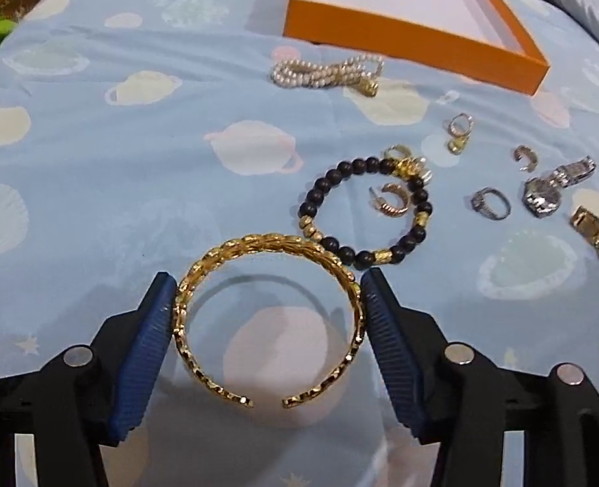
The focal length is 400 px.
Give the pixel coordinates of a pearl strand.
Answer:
[324, 73]

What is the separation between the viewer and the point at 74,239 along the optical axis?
0.15 m

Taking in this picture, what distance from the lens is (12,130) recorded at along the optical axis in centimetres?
17.5

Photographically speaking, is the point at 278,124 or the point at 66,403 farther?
the point at 278,124

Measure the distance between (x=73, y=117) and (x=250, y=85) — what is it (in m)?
0.10

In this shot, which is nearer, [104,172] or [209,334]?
[209,334]

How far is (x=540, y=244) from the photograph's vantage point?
0.624ft

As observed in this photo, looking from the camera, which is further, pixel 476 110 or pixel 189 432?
pixel 476 110

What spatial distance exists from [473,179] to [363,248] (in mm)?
84

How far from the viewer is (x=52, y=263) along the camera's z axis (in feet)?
0.48

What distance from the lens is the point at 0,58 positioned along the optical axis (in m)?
0.20

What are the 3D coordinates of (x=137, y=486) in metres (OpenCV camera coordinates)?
(-0.052, 0.088, 0.113)

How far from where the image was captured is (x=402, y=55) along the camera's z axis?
0.821 ft

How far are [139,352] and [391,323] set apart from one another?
2.34 inches

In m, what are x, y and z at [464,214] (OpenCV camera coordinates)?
(0.085, -0.012, 0.193)

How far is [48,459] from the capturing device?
4.9cm

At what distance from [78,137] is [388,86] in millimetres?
188

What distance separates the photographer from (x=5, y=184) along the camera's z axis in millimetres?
159
